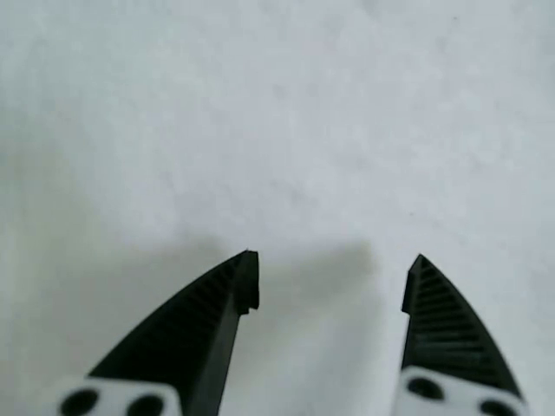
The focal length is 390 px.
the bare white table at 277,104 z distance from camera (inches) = 6
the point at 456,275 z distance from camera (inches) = 5
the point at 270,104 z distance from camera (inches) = 6
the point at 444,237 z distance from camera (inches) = 5
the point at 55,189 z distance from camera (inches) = 6
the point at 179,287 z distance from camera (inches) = 6
